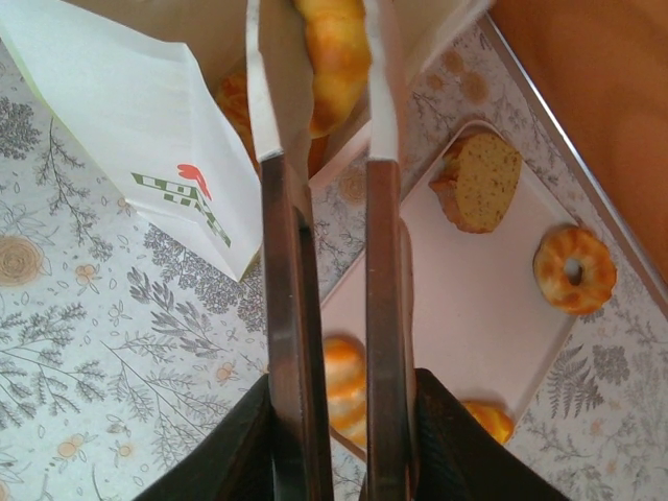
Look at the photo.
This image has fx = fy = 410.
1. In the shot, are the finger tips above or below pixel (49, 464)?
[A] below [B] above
B
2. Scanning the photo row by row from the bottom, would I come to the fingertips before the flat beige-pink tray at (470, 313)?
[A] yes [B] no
A
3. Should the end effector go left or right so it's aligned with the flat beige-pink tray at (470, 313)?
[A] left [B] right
B
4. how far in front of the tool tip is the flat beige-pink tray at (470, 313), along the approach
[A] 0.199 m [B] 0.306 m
B
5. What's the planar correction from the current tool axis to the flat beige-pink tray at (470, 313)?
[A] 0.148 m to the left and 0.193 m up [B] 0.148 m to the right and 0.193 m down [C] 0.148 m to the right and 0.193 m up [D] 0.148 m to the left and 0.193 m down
B
